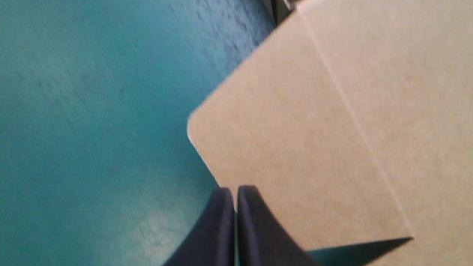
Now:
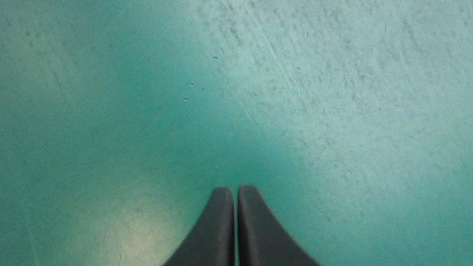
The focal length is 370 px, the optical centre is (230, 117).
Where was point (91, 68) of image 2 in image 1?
[104, 113]
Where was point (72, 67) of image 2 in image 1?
[85, 114]
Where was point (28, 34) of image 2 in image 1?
[40, 84]
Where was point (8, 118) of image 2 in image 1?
[29, 166]
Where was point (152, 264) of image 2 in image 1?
out of view
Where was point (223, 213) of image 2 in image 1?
on the gripper
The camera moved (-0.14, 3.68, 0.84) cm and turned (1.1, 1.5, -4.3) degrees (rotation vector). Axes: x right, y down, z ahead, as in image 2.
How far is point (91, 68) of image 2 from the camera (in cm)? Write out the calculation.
Match in image 1: (104, 113)
Lens distortion: small
With the camera's turn undone = (104, 113) rotated by (-1.1, -1.5, 4.3) degrees = (94, 110)
Shift in y = 110 - 68 = 42 px
Pixels from centre = 110 - 117 = -7 px
Depth = (focal length * move down - pixels from centre * move ahead) / shift = (370 * 3.68 - (-7) * 0.84) / 42 = (1361.6 - (-5.88)) / 42 = 1367.48 / 42 = 32.6 cm
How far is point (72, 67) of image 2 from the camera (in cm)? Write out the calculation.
Match in image 1: (85, 114)
Lens distortion: small
With the camera's turn undone = (85, 114) rotated by (-1.1, -1.5, 4.3) degrees = (74, 110)
Shift in y = 110 - 67 = 43 px
Pixels from centre = 110 - 117 = -7 px
Depth = (focal length * move down - pixels from centre * move ahead) / shift = (370 * 3.68 - (-7) * 0.84) / 43 = (1361.6 - (-5.88)) / 43 = 1367.48 / 43 = 31.8 cm
